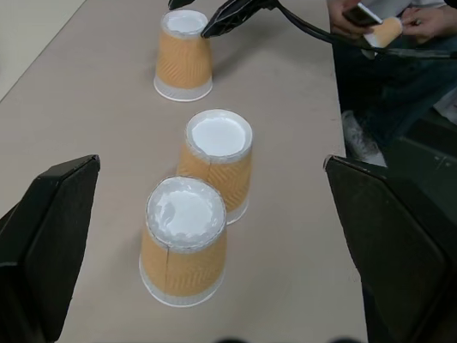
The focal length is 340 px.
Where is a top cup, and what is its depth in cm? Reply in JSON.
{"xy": [183, 67], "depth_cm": 37.4}
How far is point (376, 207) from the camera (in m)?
0.077
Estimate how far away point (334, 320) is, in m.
0.244
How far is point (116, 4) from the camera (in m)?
0.539
